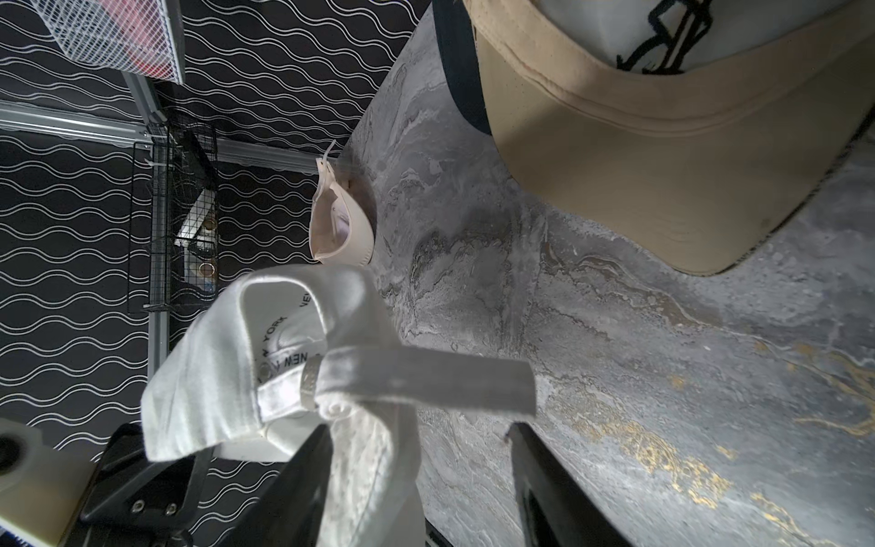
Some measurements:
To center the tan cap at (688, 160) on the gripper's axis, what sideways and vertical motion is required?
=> Right 0.133 m and up 0.064 m
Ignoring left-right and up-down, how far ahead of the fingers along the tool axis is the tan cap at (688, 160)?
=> 0.100 m
